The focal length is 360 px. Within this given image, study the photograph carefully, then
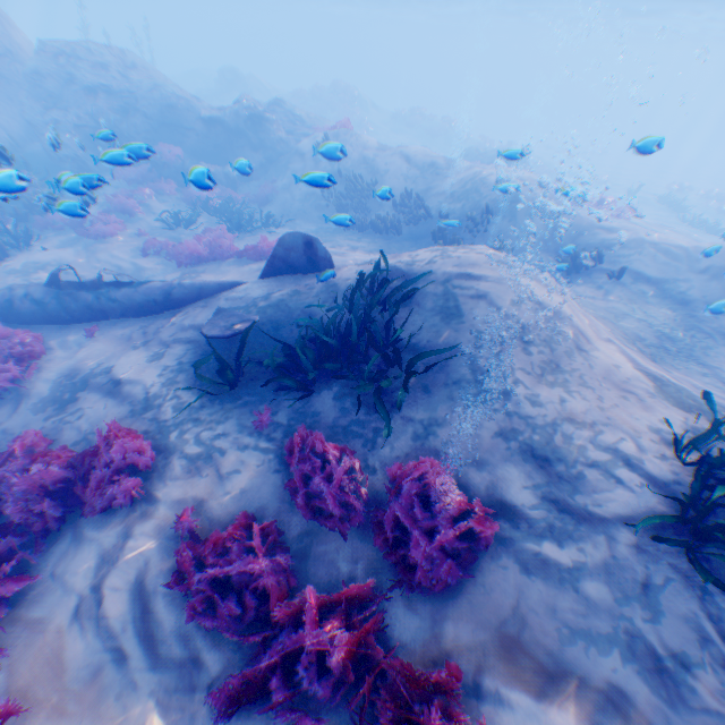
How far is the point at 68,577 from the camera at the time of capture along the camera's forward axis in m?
4.09

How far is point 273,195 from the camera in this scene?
18.5m

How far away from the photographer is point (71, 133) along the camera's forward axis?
16.9m

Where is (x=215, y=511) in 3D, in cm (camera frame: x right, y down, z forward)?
(-185, 188, 457)

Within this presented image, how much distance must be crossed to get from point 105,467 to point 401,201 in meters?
14.0

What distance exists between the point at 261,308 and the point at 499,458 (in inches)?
212

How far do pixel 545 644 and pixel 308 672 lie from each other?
2.18m

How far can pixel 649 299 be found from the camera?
10.4 m

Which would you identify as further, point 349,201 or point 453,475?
point 349,201

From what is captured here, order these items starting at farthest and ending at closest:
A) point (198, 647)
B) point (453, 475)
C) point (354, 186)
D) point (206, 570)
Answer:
point (354, 186) > point (453, 475) > point (206, 570) > point (198, 647)

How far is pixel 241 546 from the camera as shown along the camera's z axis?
397 cm

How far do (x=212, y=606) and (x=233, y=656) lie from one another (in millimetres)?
544

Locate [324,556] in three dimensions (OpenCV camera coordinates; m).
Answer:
(-0.44, 2.27, 4.23)

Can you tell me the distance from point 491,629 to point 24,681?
4.47 meters

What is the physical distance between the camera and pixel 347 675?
326 centimetres

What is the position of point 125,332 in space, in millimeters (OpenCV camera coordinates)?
(-5549, -702, 8477)

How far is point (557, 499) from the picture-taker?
165 inches

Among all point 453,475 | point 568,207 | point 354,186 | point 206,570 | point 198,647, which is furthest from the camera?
point 354,186

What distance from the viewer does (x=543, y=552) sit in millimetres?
3848

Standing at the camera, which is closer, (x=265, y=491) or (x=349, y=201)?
(x=265, y=491)

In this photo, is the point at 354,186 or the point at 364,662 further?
the point at 354,186

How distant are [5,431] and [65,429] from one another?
62.5 inches

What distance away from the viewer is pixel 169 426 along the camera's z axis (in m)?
5.53
